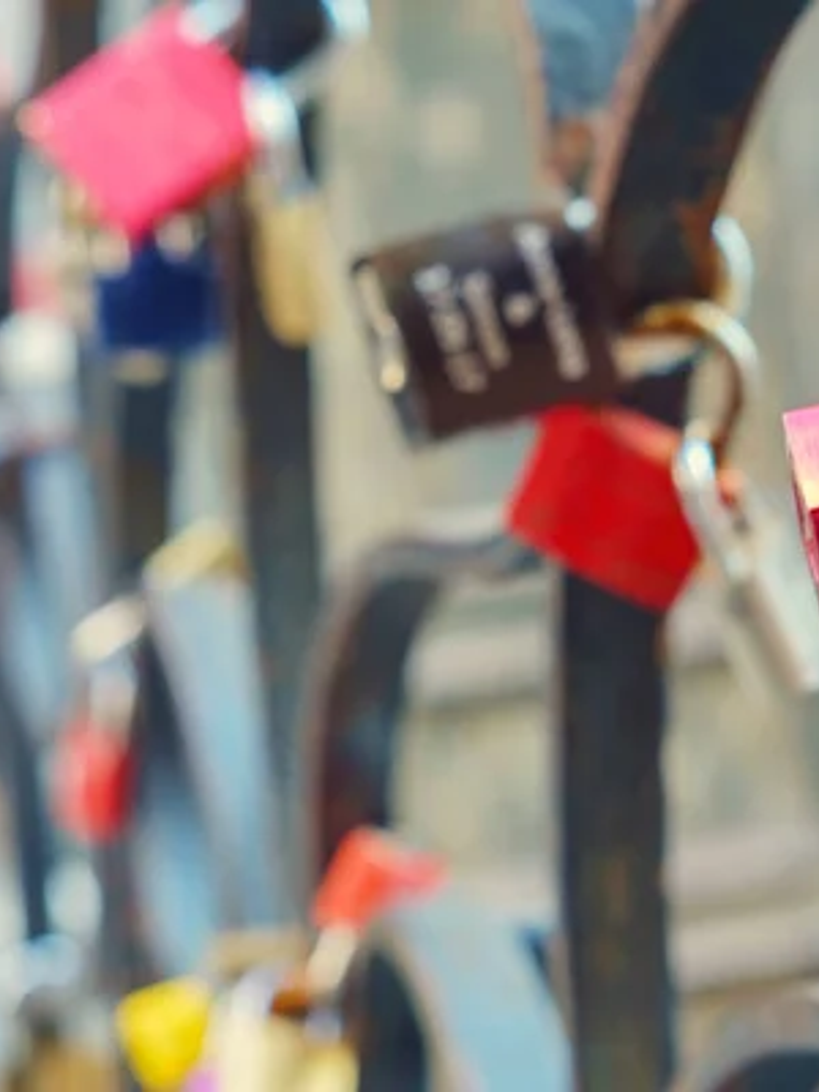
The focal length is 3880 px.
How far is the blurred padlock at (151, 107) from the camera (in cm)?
77.3
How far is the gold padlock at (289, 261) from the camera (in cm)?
79.2
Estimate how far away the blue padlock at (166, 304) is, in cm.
86.0
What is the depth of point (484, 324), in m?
0.635
